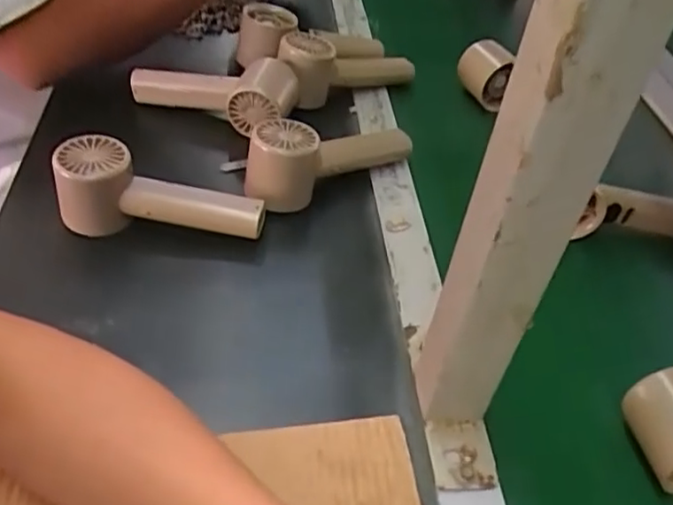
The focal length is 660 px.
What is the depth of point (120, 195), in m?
0.495
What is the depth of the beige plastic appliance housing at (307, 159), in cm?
58.4
